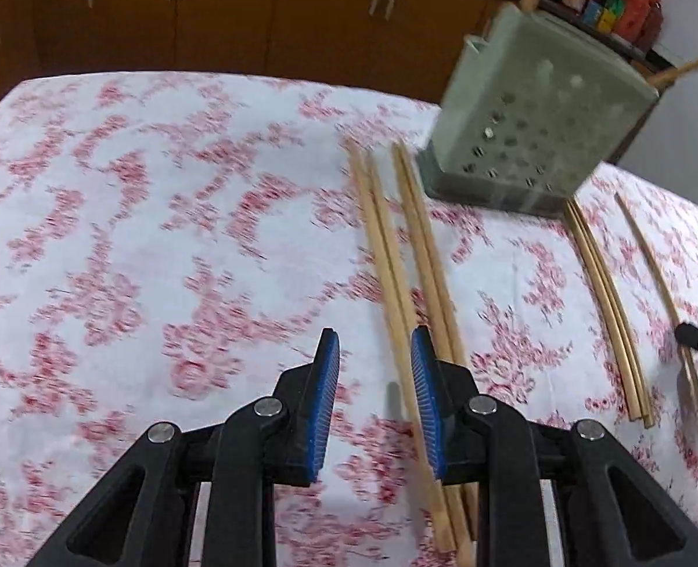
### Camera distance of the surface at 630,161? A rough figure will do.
It's about 1457mm away.

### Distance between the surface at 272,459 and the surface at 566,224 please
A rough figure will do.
~296mm

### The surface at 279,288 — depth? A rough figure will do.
It's 177mm away.

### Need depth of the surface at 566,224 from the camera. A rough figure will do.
Estimated at 266mm.

